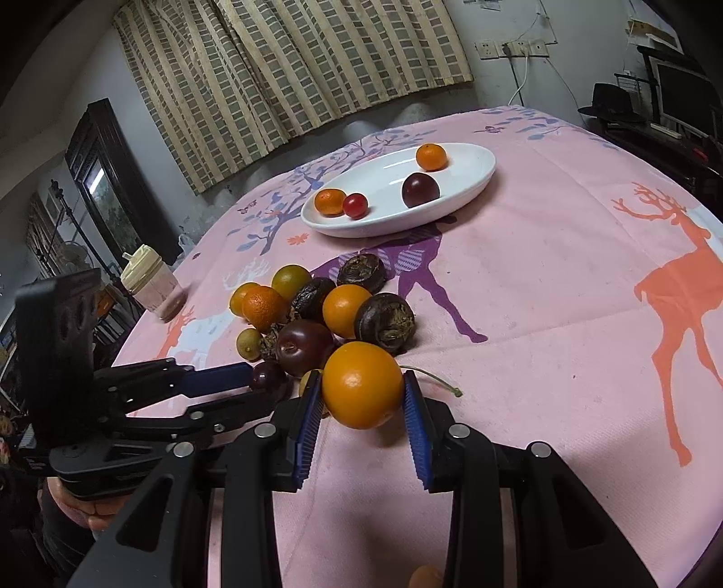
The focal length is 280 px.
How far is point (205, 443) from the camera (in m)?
0.114
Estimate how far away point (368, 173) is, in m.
0.415
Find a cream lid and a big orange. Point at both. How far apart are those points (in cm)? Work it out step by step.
Cream lid: pixel (142, 263), depth ≈ 32.9 cm
Big orange: pixel (363, 391), depth ≈ 10.3 cm
Gap across the image ≈ 36.0 cm
Depth gap = 32.9 − 10.3 = 22.6 cm
Distance = √(gap across the image² + depth gap²) = √(36.0² + 22.6²) = 42.5 cm
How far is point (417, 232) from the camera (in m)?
0.262
